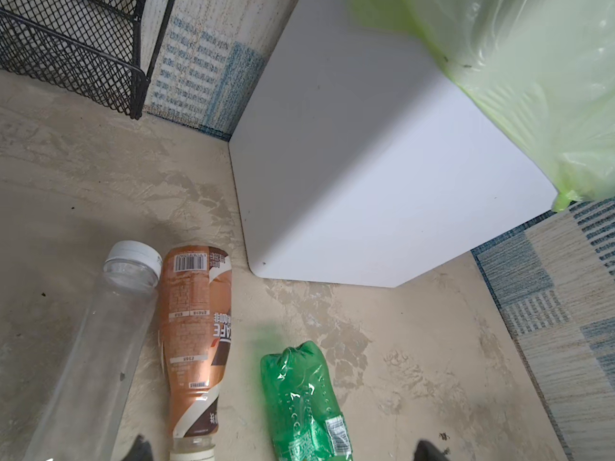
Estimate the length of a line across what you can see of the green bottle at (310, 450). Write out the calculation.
Physical span: about 6.4 cm
Opposite edges: (277, 459), (349, 441)
Span in the image = sqrt((349 - 277)^2 + (459 - 441)^2) = 74 px
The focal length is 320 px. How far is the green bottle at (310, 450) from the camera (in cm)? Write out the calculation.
Distance = focal length * physical span / span in the image = 320 * 6.4 / 74 = 27.7 cm
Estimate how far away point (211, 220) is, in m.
0.362
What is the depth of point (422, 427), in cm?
40.9
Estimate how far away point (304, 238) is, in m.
0.300
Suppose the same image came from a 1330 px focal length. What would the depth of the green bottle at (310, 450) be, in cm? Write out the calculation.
Distance = focal length * physical span / span in the image = 1330 * 6.4 / 74 = 115.0 cm
